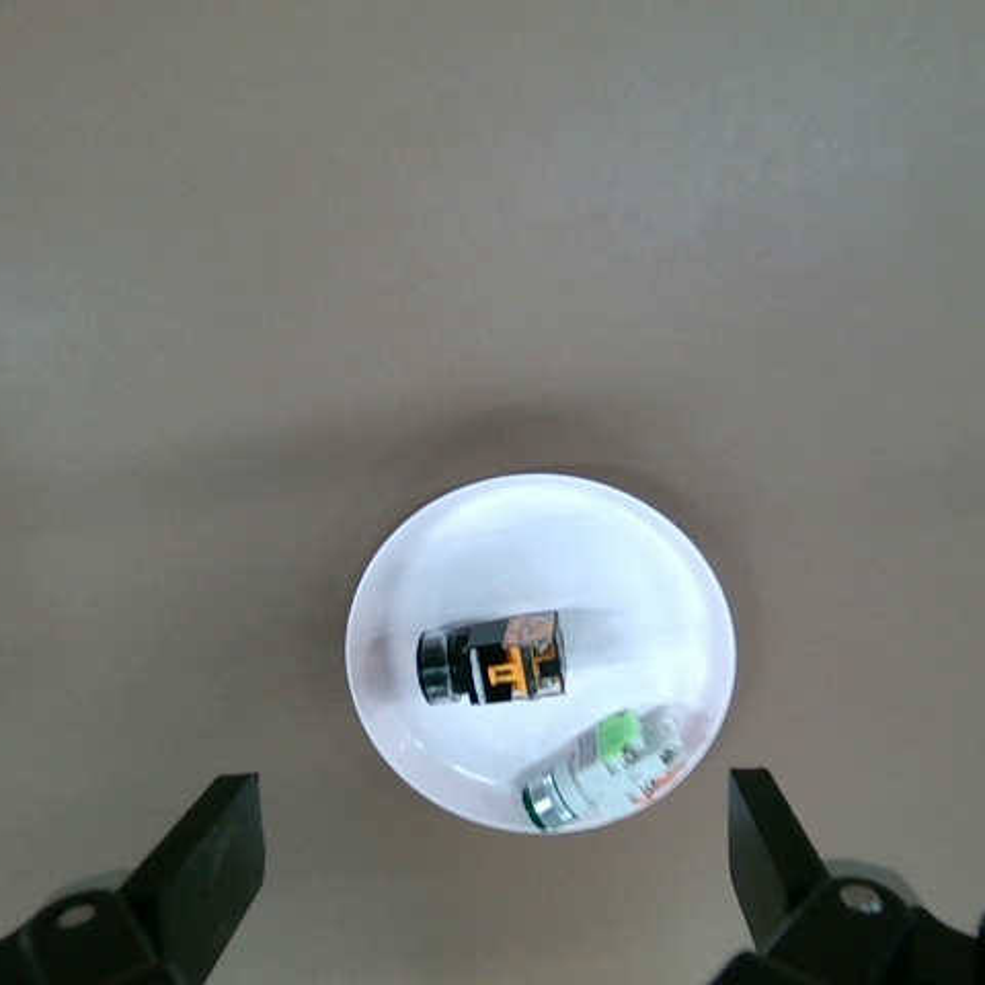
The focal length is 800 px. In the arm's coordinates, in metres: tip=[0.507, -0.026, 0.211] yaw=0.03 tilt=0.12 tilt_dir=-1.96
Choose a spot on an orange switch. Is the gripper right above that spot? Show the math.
Orange switch: pixel (495, 661)
Spot straight below the gripper: (541, 519)
Gap right in the picture: about -0.020 m
Gap up in the picture: about -0.060 m
Picture right, in the arm's axes = (cos(yaw), sin(yaw)) = (cos(0.03), sin(0.03)) = (1.000, 0.030)
Picture up, in the arm's axes = (-sin(yaw), cos(yaw)) = (-0.030, 1.000)
Move = gap right * picture right + gap up * picture up = -0.020 * (1.000, 0.030) + (-0.060) * (-0.030, 1.000) = (-0.018, -0.061) m
Target = tip + move = (0.507, -0.026) + (-0.018, -0.061) = (0.489, -0.087) m
Distance to move = sqrt((-0.018)^2 + (-0.061)^2) = 0.064 m
Lined up (within 0.02 m)? 0.064 >= 0.02, so no
